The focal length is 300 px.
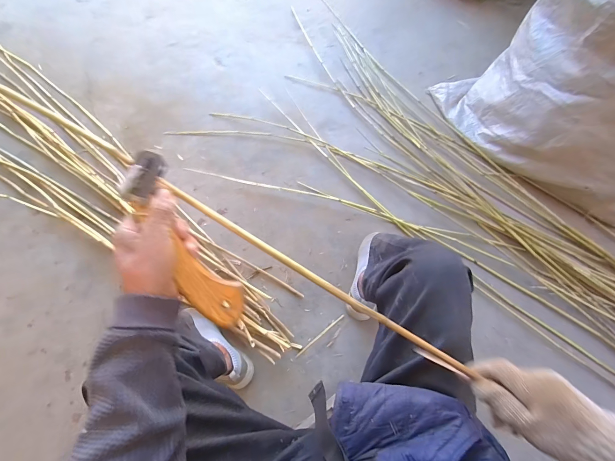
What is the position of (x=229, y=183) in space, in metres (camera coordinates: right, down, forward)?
(-0.281, -0.169, 1.090)

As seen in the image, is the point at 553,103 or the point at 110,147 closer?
the point at 553,103

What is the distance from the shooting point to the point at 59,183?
1.083 m

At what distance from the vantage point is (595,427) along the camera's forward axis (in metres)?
0.312

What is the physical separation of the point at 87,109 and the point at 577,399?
1.645 metres

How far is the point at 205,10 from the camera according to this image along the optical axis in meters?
1.521

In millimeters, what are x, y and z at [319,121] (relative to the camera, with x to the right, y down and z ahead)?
(46, -421, 1170)

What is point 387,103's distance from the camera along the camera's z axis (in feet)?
3.913

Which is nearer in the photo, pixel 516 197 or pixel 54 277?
pixel 54 277

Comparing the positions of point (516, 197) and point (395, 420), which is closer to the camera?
point (395, 420)

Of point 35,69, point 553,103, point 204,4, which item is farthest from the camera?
point 204,4

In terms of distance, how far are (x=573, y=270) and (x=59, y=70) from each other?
2123 mm

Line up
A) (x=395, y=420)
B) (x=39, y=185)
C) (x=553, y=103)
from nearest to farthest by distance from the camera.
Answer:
(x=395, y=420), (x=553, y=103), (x=39, y=185)

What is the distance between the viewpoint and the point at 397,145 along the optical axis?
1.130m

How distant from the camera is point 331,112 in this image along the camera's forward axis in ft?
3.876

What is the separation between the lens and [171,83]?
4.243ft

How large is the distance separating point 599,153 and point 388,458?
3.584 feet

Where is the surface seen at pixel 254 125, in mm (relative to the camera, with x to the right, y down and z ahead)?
(-207, -412, 1192)

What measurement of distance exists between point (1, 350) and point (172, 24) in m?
1.490

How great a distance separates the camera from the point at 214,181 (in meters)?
1.108

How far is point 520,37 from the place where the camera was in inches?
42.75

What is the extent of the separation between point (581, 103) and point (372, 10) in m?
1.061

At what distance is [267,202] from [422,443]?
2.677 feet
